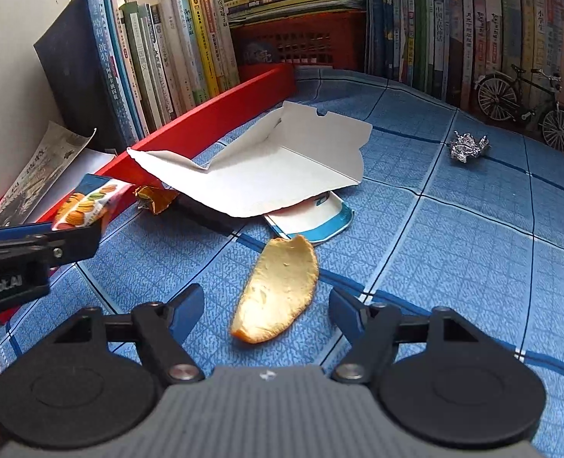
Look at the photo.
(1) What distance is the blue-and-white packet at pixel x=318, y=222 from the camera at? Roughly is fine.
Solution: The depth is 21 centimetres.
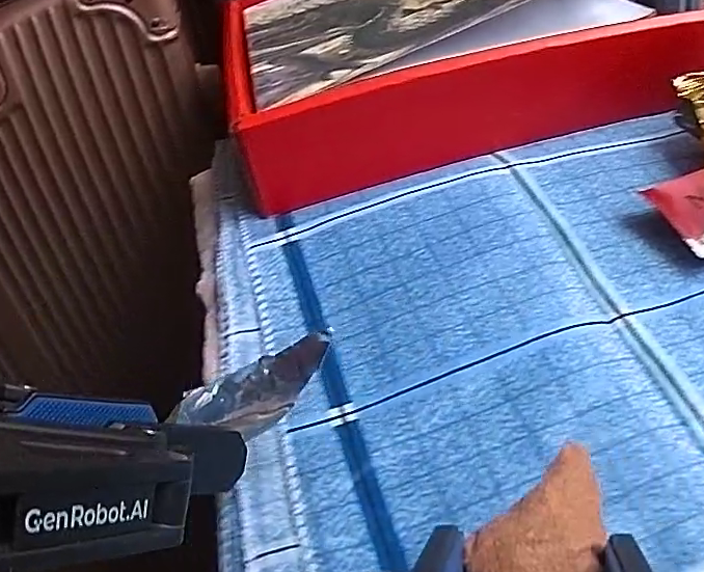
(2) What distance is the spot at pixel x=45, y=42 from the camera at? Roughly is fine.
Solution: The depth is 54 centimetres.
